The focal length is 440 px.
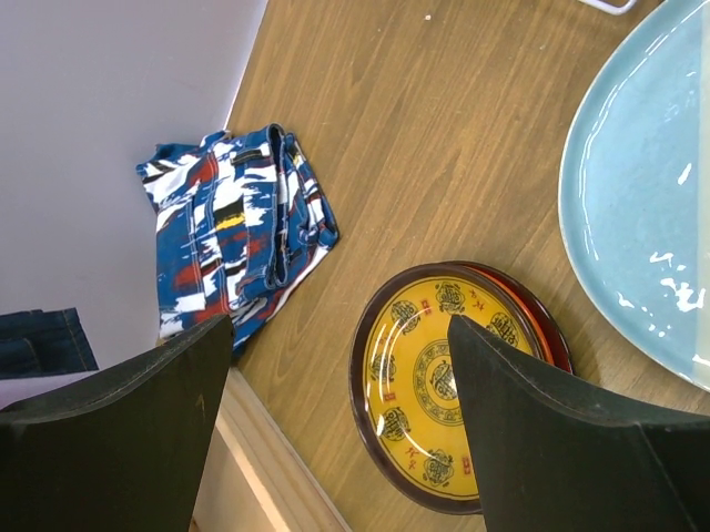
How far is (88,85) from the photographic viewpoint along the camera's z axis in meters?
0.51

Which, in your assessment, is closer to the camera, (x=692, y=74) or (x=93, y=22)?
(x=692, y=74)

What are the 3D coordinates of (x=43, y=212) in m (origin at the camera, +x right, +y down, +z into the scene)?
(-0.402, -0.076, 0.549)

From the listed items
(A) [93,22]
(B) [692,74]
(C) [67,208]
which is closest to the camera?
(B) [692,74]

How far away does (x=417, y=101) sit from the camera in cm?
35.2

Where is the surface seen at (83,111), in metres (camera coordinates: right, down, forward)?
(-0.330, -0.193, 0.518)

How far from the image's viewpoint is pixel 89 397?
3.15 inches

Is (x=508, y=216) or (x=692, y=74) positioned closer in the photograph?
(x=692, y=74)

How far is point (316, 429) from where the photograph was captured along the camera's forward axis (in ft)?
1.34

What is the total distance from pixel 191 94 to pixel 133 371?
22.45 inches

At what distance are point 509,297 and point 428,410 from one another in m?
0.10

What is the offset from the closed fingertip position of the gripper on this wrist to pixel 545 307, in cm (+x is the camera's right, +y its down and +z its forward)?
(11.2, 0.2, 9.5)

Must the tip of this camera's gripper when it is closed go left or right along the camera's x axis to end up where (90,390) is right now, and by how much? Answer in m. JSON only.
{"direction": "left", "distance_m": 0.046}

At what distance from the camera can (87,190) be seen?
56.4cm

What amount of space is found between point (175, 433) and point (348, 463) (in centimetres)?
29.8

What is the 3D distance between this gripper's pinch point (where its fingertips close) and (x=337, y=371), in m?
0.26

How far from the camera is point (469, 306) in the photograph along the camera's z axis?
0.27 m

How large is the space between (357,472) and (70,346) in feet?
1.16

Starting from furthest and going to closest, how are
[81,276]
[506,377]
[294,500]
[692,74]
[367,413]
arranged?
[81,276]
[294,500]
[367,413]
[692,74]
[506,377]

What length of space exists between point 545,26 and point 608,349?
207mm

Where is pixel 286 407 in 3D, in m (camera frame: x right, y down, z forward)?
(-0.073, 0.140, 0.446)

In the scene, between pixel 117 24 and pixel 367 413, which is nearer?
pixel 367 413

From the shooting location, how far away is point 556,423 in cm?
7.1

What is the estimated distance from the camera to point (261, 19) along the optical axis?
56.4cm

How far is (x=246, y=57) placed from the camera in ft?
1.91

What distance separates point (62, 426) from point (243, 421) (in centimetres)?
40.4

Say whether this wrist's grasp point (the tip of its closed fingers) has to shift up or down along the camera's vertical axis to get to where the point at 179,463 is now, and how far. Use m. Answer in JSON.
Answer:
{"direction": "down", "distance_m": 0.029}
